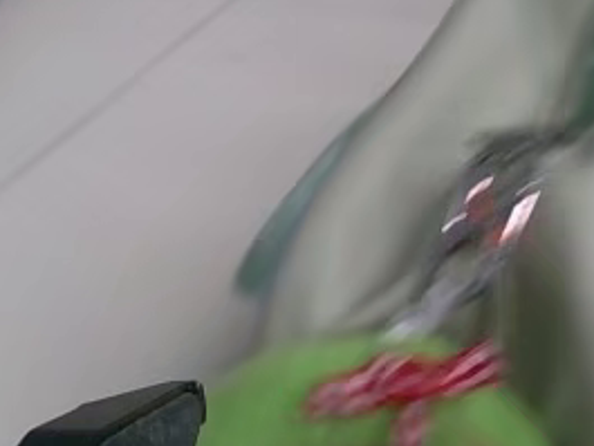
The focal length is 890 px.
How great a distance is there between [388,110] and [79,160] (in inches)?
10.83

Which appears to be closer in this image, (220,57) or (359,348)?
(359,348)

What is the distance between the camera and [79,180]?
0.425 m

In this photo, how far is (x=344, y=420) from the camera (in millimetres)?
133

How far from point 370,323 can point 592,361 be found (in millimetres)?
39

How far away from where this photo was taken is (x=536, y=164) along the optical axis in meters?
0.149

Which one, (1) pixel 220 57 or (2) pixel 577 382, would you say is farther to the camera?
(1) pixel 220 57

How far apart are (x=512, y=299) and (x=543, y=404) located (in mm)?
18

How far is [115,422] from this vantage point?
8.2 cm

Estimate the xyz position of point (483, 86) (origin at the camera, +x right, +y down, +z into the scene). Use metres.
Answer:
(0.042, -0.030, 0.199)

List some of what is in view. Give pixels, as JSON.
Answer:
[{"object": "red-and-white cord", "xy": [388, 397]}]

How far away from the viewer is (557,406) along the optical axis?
0.137 metres

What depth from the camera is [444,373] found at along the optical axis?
13.3 cm

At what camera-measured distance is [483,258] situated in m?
0.147

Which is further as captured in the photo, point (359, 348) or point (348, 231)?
point (348, 231)

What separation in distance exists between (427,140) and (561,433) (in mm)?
72

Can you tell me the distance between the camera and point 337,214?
0.565 ft

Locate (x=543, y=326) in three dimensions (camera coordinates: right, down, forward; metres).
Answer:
(0.040, 0.016, 0.138)
